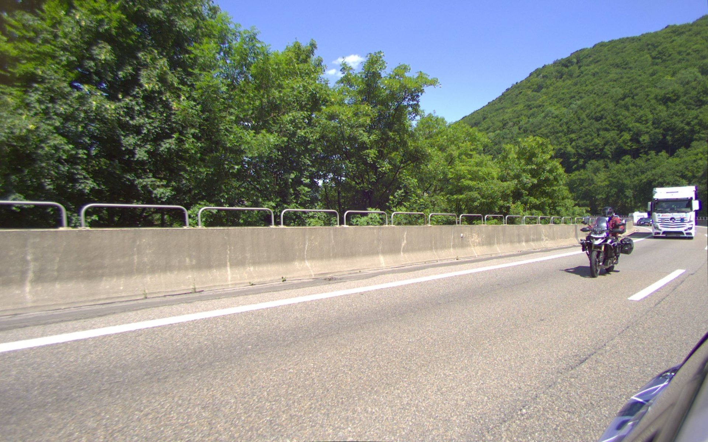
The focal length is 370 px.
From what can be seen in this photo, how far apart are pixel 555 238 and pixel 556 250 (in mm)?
3174

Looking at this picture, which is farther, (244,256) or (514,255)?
(514,255)

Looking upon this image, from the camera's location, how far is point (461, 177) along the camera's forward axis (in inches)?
1027

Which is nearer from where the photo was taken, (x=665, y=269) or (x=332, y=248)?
(x=332, y=248)

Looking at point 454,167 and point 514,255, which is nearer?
point 514,255

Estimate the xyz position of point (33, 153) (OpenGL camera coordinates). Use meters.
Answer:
(-8.00, 1.56, -9.28)

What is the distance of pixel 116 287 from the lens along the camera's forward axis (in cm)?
619

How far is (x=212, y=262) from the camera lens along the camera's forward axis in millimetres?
7342

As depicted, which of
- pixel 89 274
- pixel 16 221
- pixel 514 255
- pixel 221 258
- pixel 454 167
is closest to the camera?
pixel 89 274

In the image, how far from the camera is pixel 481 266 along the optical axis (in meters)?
10.9

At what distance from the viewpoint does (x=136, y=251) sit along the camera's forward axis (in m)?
6.46

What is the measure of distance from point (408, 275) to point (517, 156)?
89.0 feet

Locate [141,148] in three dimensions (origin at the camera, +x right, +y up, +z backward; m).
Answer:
(-6.17, 1.96, -10.84)

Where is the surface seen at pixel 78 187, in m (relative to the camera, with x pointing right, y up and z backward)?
(-7.06, 0.74, -9.55)

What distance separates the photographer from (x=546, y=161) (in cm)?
3355

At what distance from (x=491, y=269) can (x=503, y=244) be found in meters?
5.49

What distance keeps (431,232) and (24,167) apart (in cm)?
1188

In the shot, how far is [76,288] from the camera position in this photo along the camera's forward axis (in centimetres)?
585

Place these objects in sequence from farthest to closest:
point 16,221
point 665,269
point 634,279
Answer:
1. point 16,221
2. point 665,269
3. point 634,279

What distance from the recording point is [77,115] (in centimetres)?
941

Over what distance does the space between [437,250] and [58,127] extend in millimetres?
11538

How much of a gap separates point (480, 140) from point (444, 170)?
394cm

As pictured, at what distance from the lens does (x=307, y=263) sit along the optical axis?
8.79 meters
